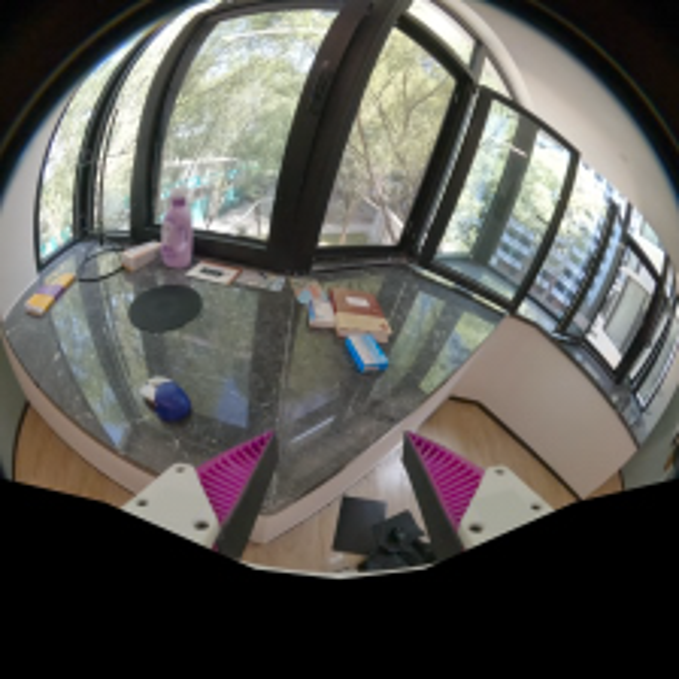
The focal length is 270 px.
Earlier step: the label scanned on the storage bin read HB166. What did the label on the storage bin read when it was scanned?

The storage bin's label read HB166.

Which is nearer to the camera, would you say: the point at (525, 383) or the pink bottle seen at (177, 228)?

The pink bottle seen at (177, 228), by the look of it.

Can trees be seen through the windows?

Yes, there are trees outside the windows.

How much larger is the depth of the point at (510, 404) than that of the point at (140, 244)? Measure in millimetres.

The gap is 922 mm.

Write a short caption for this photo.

A robot gripper faces a shiny stone window ledge scattered with small household items.

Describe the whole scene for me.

A dark, glossy stone window ledge holds a bottle, a round black mat, boxes and a few other small items. Behind it are large dark-framed windows with trees outside. Two gripper fingers with magenta ribbing reach in from the bottom, above a wooden floor.

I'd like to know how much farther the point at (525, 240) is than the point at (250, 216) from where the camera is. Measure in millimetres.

Looks like 270 mm.

